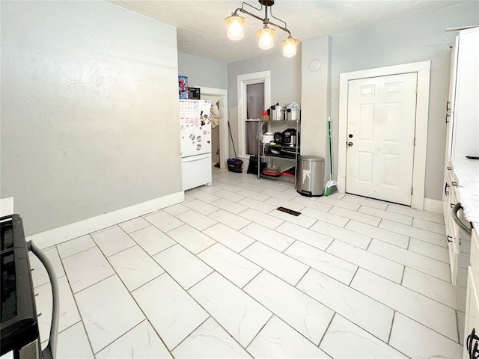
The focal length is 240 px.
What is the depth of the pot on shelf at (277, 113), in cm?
475.4
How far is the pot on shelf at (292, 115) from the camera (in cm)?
451.6
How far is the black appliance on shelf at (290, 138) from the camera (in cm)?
471.1
